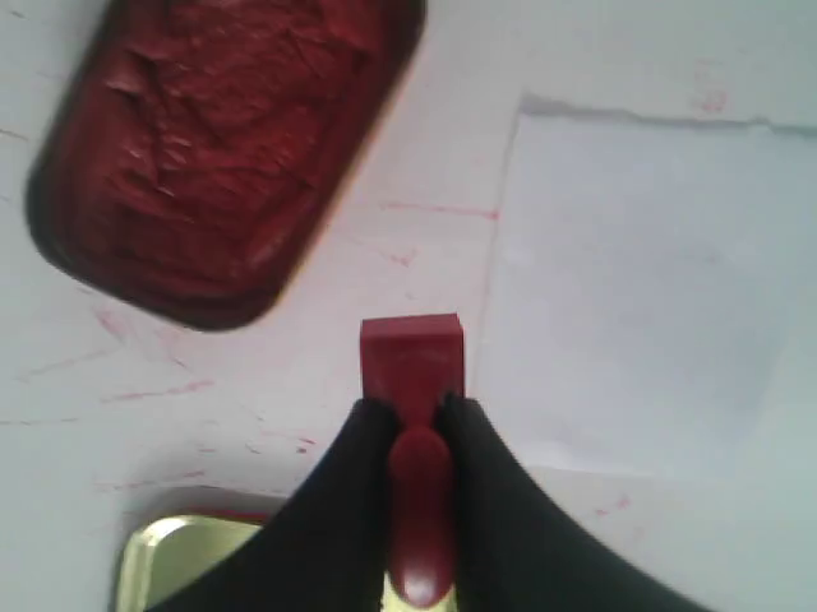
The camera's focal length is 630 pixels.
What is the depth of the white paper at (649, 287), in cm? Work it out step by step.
Actual span ≈ 12.7 cm
Edge pixels: (632, 472), (664, 125)
Span in pixels = √((664 − 632)² + (472 − 125)²) = 348 px
Depth = focal length × actual span / span in pixels = 630 × 12.7 / 348 = 23.0 cm
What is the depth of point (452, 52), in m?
0.206
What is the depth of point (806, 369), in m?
0.232
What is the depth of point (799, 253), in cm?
22.2
